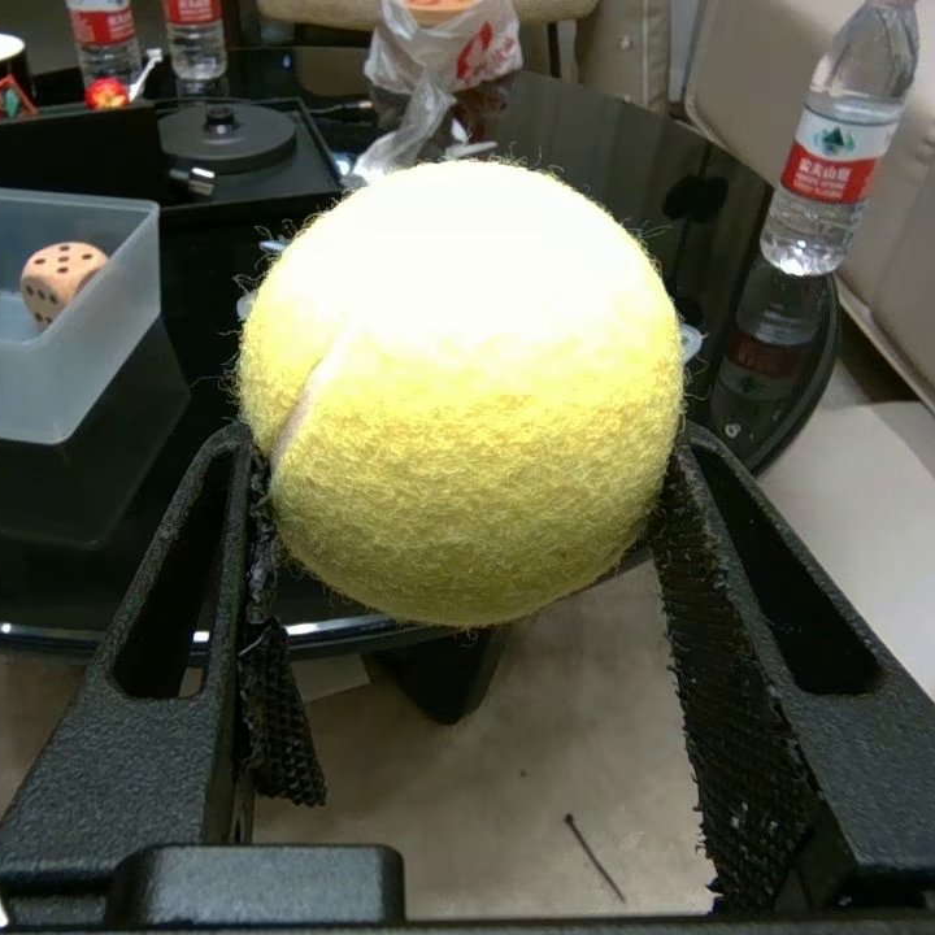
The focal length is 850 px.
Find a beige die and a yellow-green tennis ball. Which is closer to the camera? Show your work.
Beige die: pixel (60, 268), depth ≈ 54.1 cm
Yellow-green tennis ball: pixel (459, 361), depth ≈ 9.0 cm
Compare the depths: 9.0 < 54.1
Closer to the camera: yellow-green tennis ball
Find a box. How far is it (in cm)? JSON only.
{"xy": [3, 381], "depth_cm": 45.7}
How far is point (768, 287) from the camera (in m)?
0.639
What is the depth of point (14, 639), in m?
0.390
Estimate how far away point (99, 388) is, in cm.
52.0
